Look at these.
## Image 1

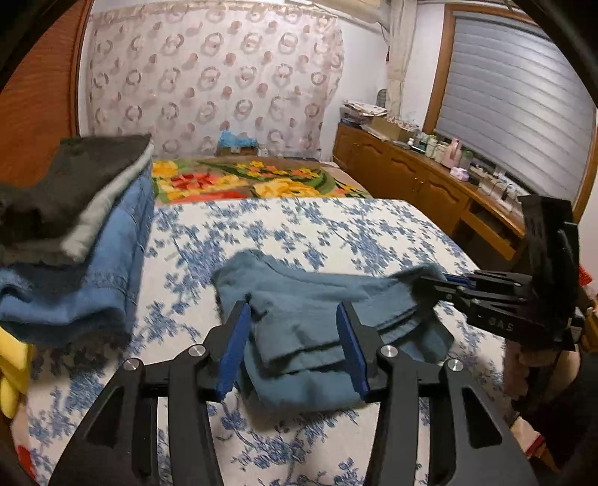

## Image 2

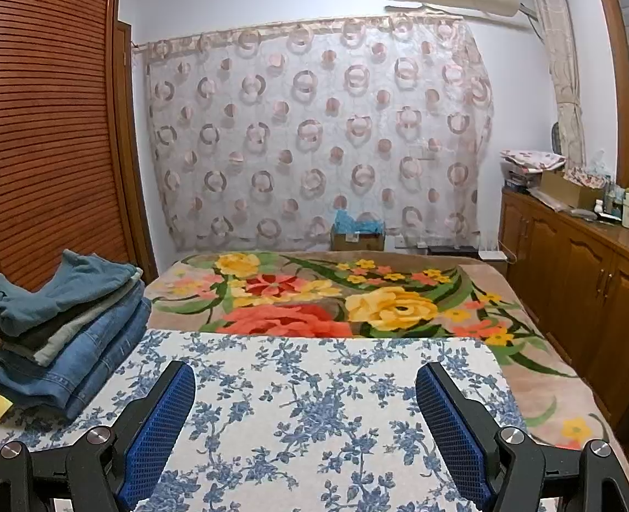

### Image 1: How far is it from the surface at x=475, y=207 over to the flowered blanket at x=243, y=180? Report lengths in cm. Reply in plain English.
Roughly 128.9 centimetres in a straight line.

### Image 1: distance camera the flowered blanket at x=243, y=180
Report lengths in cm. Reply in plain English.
Roughly 104.9 centimetres.

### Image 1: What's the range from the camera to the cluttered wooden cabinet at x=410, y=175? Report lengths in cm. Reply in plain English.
136.9 centimetres.

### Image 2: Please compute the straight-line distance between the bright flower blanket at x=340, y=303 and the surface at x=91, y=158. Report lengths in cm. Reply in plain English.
Estimated: 104.2 centimetres.

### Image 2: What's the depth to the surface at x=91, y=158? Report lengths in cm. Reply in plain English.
The camera is 102.3 centimetres from the surface at x=91, y=158.

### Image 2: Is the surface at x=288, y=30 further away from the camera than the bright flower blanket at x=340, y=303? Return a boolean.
True

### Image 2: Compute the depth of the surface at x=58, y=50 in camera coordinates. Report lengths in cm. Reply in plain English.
That's 74.4 centimetres.

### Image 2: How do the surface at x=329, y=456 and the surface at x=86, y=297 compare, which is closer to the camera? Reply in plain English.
The surface at x=329, y=456 is nearer the lens.

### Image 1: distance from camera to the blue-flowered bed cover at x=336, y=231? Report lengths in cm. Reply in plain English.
It's 33.2 centimetres away.

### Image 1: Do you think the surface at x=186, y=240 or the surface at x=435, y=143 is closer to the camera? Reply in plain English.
That would be the surface at x=186, y=240.

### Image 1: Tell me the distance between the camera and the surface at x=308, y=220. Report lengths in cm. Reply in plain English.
34.4 centimetres.

